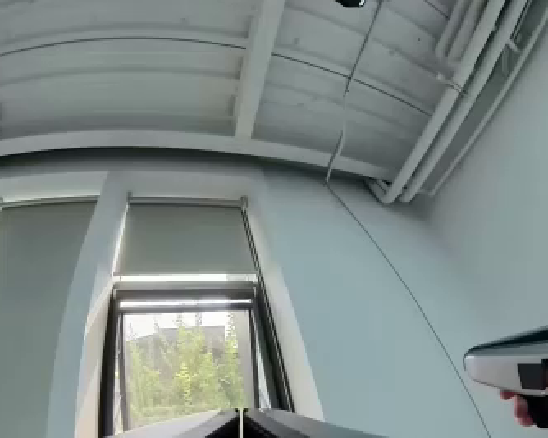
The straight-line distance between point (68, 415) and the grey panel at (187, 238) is 3 feet.
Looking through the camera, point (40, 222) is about 4 feet away.
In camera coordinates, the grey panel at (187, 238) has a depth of 4 feet.
